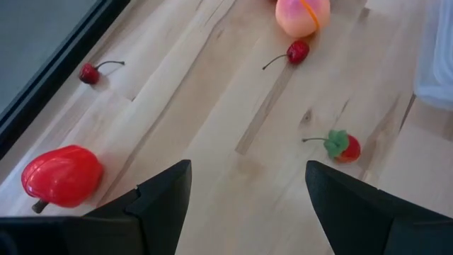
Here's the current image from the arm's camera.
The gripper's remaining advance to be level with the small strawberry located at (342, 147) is 96 millimetres.
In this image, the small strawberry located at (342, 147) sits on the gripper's right.
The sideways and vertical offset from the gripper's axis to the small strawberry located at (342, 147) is 95 millimetres right and 32 millimetres down.
